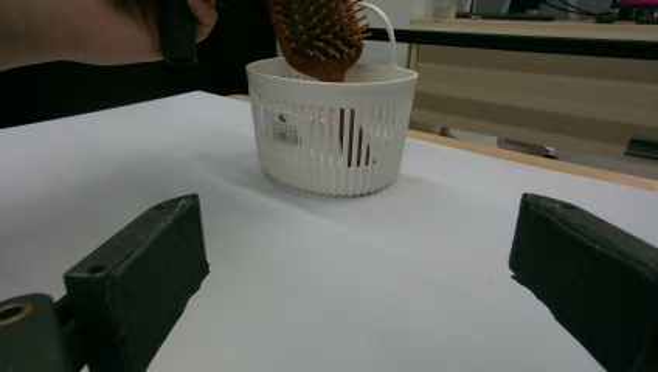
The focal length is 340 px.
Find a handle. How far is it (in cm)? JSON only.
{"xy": [177, 20], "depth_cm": 23.8}
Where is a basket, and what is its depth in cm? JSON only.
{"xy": [329, 126], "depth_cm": 27.2}
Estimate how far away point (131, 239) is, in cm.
6.8
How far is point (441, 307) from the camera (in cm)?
19.6
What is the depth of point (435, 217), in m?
0.281
